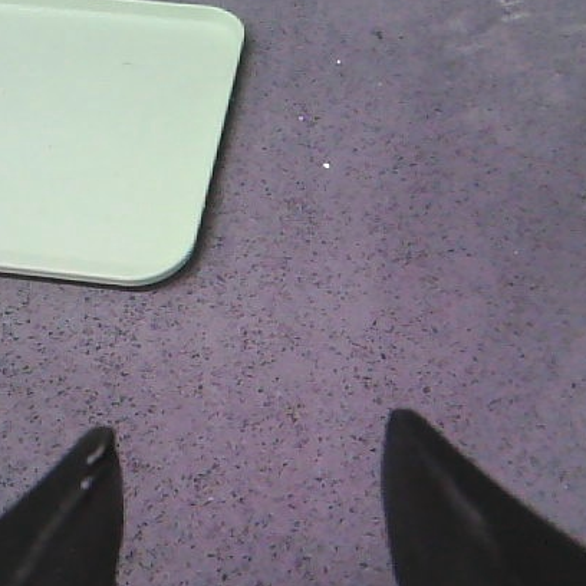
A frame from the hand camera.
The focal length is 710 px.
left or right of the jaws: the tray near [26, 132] left
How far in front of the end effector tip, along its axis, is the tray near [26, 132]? 0.376 m
